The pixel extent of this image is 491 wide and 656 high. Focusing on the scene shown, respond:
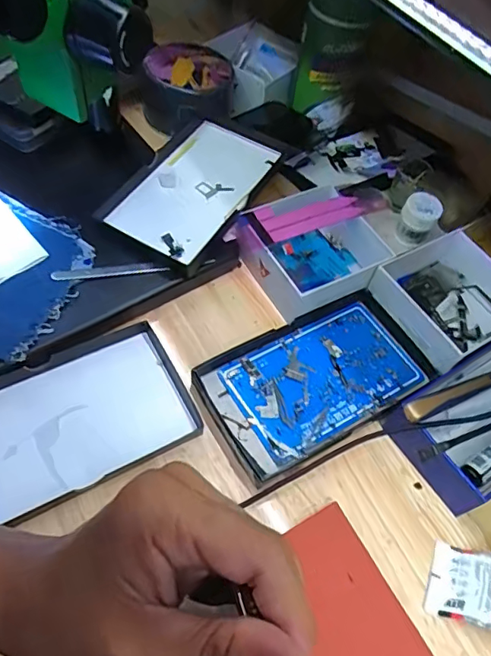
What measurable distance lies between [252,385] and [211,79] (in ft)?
1.11

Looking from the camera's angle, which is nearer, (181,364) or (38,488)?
(38,488)

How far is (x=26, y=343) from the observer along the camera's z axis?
0.37m

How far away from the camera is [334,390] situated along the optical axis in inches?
15.60

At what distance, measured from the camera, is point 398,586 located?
13.02 inches

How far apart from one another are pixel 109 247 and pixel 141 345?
93 millimetres

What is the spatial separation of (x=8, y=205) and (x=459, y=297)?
41.3 centimetres

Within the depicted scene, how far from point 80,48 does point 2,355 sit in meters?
0.23

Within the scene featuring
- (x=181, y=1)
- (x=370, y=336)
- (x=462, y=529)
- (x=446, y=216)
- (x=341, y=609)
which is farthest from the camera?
(x=181, y=1)

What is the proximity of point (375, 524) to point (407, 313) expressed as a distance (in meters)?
0.18

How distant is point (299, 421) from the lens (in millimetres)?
380

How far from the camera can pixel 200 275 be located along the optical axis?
0.44 metres

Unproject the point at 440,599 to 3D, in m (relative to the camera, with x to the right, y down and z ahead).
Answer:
(0.126, 0.176, 0.327)

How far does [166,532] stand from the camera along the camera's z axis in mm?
162

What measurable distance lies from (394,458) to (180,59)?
451mm

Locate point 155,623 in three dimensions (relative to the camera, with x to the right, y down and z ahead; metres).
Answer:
(-0.028, 0.093, 0.159)

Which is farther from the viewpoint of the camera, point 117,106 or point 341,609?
point 117,106

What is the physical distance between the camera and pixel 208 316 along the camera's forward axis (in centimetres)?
43.3

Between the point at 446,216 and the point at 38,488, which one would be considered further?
the point at 446,216

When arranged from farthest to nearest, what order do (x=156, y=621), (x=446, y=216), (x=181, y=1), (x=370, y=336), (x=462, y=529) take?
1. (x=181, y=1)
2. (x=446, y=216)
3. (x=370, y=336)
4. (x=462, y=529)
5. (x=156, y=621)

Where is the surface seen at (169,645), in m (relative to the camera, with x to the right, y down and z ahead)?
(-0.023, 0.097, 0.155)

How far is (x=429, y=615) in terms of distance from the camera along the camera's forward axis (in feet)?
1.06

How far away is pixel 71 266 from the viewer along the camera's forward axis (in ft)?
1.36
